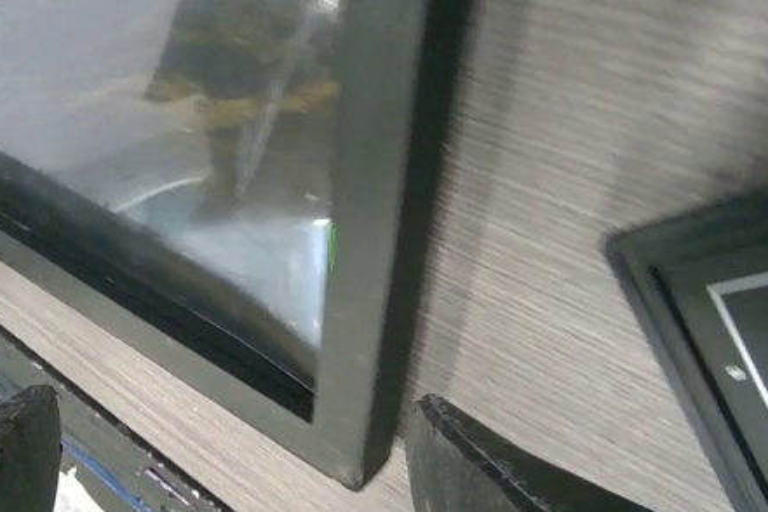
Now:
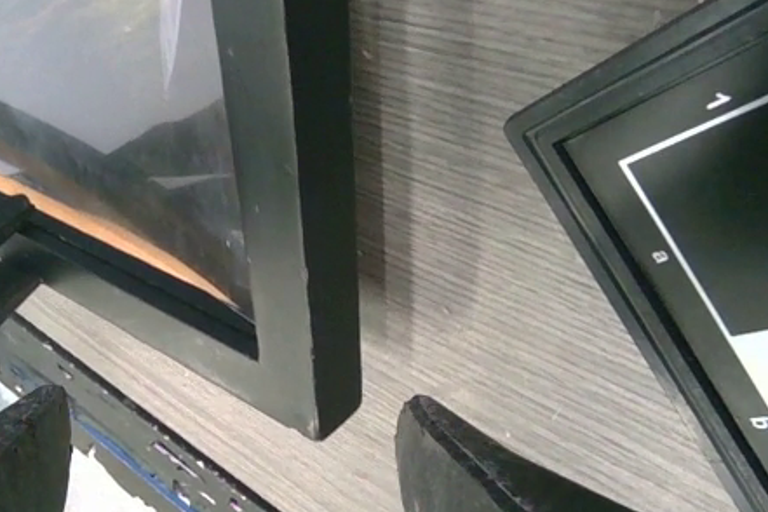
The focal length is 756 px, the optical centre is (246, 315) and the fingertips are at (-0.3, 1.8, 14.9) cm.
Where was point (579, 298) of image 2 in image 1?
[632, 388]
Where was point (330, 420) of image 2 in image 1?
[366, 476]
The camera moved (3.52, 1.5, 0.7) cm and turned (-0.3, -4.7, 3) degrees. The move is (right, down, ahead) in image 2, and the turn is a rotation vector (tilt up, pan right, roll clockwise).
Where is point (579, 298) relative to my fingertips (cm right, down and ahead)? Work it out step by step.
In image 1: (632, 388)
Lens distortion: small
With the camera's turn undone = (632, 388) rotated by (0.3, 4.7, -3) degrees = (717, 364)
Parallax in x = 717 - 579 = 138 px
Pixels from centre = 717 - 246 = 471 px
Depth = (focal length * move right - pixels from centre * move ahead) / parallax = (756 * 3.52 - 471 * 0.7) / 138 = (2661.12 - 329.7) / 138 = 2331.42 / 138 = 16.9 cm
Right of the camera = (x - centre x) * depth / focal length = (579 - 246) * 16.9 / 756 = 7.4 cm
Down from the camera = (y - centre y) * depth / focal length = (298 - 315) * 16.9 / 756 = -0.4 cm
Offset = (right, down, depth) - fingertips = (7.4, -0.4, 16.9) - (-0.3, 1.8, 14.9) = (7.7, -2.2, 2.0) cm
Between the fingers? no
